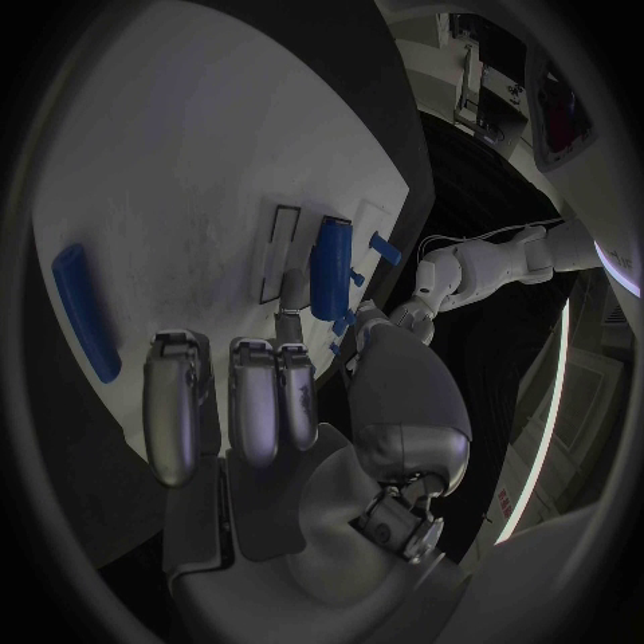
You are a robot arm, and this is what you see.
Point (267,168) or the block @ (330,266), farther from camera? Answer in JSON. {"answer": "block @ (330,266)"}
what depth is point (259,247) at
Report lengths in centimeters. Answer in JSON. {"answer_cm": 10.5}
Can you measure the block @ (330,266) to point (376,238)? Report lengths in centimeters. Answer in JSON. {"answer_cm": 13.2}
From point (267,168), how far is point (224,175)? Report lengths in centimeters. Answer in JSON. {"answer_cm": 2.5}
From the camera, how far is point (269,216)? Report lengths in centimeters. Answer in JSON. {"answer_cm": 9.4}
Is point (391,195) further back in the scene than point (224,175)? Answer in JSON. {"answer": true}
